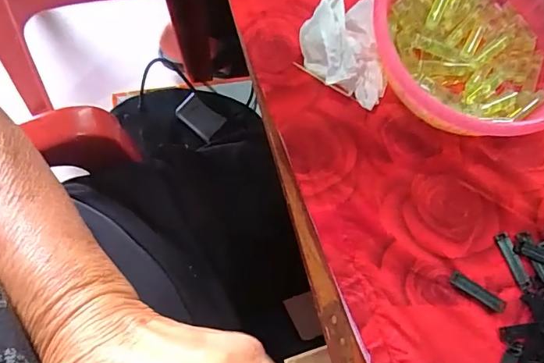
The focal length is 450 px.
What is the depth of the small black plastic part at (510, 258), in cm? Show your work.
Edges: (500, 234), (526, 288)
True span ≈ 4.7 cm
Span in the image = √((526 - 500)² + (288 - 234)²) = 60 px
Distance from the camera = focal length · true span / span in the image = 450 · 4.7 / 60 = 35.2 cm
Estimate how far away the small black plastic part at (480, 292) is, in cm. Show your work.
Edges: (450, 276), (504, 310)
True span ≈ 4.8 cm
Span in the image = √((504 - 450)² + (310 - 276)²) = 64 px
Distance from the camera = focal length · true span / span in the image = 450 · 4.8 / 64 = 33.8 cm
